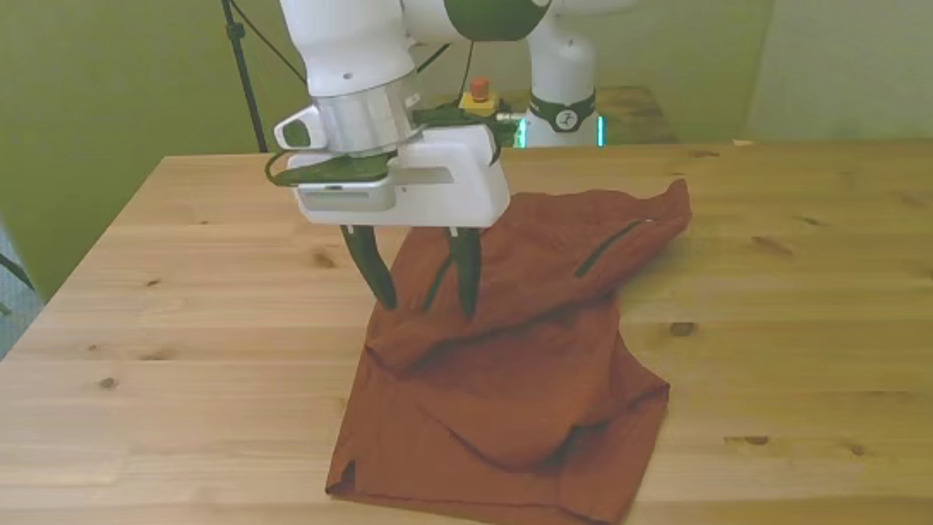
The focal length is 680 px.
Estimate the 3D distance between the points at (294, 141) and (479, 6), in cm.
19.3
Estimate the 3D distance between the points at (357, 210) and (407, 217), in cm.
5.3
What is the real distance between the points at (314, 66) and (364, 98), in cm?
4.5
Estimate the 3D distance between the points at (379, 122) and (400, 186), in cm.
6.0
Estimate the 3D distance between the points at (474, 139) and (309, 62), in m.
0.137
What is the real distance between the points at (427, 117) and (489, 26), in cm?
8.3
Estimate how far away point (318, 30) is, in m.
0.487
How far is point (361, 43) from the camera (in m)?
0.494
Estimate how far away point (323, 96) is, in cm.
52.1
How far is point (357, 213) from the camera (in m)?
0.590
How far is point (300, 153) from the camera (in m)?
0.579
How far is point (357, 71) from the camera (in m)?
0.501
